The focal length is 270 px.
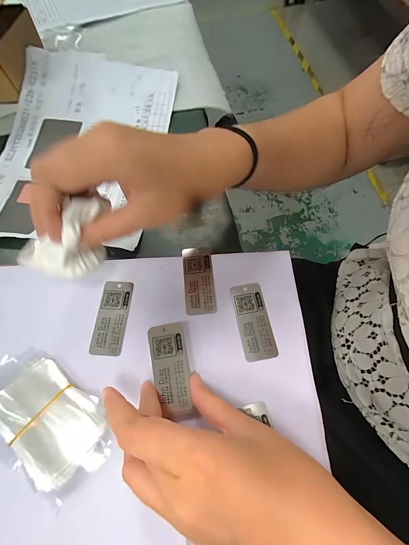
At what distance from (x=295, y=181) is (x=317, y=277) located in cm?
16.2

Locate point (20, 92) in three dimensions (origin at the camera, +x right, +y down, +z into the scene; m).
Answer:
(-0.247, -0.238, 0.395)

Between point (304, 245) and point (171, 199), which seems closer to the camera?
point (171, 199)

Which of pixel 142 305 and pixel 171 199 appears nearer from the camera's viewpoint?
pixel 171 199

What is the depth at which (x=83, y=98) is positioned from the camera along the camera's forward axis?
1.307 ft

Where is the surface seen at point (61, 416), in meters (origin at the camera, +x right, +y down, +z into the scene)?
(-0.107, 0.109, 0.195)

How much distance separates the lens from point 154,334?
227mm

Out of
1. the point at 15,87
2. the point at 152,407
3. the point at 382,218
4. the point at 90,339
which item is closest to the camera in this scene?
the point at 152,407

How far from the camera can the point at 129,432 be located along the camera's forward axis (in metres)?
0.136

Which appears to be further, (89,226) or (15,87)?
(15,87)

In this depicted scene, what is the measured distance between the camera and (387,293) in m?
0.322

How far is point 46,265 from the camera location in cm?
20.1

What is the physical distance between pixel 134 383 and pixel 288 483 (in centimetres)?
13.3

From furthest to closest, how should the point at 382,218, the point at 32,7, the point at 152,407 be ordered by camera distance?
the point at 382,218 → the point at 32,7 → the point at 152,407

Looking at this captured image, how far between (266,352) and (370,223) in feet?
3.844

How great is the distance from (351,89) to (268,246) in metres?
0.889

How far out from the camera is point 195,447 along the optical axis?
0.128 meters

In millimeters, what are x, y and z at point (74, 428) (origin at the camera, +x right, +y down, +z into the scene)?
(-96, 116, 192)

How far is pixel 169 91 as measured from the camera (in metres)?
0.401

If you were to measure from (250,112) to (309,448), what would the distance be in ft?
5.366

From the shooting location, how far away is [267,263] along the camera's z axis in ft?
0.861

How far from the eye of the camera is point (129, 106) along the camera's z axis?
0.397m

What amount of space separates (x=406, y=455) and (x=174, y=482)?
0.953 feet
